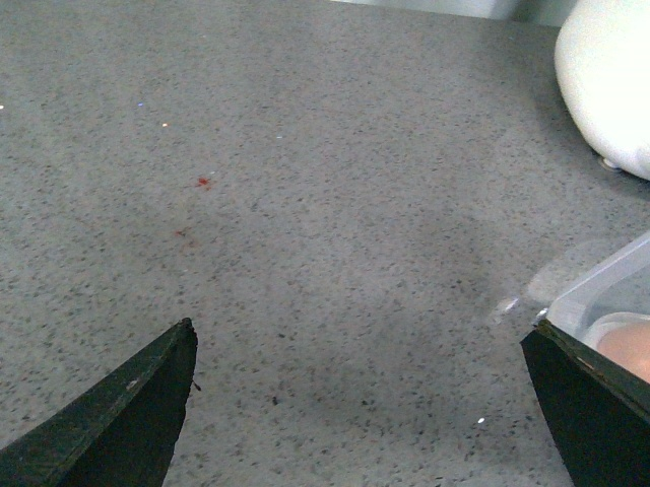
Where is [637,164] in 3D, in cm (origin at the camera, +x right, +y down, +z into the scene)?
(21.5, -5.8, 27.6)

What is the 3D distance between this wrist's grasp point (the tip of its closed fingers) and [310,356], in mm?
115

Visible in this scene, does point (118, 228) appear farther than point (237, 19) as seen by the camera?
No

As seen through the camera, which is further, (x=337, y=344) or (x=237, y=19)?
(x=237, y=19)

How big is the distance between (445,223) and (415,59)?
0.677 ft

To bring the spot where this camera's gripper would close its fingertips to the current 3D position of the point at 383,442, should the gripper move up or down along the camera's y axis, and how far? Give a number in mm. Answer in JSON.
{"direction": "down", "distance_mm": 69}

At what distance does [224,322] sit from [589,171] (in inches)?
11.28

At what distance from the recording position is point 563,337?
0.090 metres

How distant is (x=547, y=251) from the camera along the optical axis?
258 millimetres

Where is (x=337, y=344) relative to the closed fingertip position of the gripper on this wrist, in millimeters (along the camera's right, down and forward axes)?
(-2, 29, 113)

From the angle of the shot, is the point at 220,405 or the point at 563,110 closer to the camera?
the point at 220,405

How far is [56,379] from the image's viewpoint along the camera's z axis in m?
0.197

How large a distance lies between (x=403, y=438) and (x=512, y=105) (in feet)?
0.979

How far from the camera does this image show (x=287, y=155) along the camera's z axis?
0.984ft

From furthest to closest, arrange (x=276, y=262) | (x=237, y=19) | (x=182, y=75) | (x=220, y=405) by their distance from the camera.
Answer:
(x=237, y=19)
(x=182, y=75)
(x=276, y=262)
(x=220, y=405)

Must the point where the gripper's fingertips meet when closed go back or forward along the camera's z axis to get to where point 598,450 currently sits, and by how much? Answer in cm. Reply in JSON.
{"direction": "back", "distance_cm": 2.3}

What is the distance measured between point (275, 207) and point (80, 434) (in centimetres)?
21.4

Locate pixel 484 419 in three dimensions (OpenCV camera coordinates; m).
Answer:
(0.078, 0.083, 0.196)

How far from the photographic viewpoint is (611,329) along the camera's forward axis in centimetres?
18.0

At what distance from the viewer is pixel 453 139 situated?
320mm

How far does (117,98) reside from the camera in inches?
12.97

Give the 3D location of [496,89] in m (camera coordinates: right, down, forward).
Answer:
(0.156, -0.145, 0.365)

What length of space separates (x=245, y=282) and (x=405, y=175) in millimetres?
140

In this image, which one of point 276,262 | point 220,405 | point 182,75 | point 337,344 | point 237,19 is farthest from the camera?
point 237,19

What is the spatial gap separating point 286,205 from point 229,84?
0.150 m

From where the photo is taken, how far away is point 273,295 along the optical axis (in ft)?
0.754

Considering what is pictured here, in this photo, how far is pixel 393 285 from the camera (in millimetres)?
238
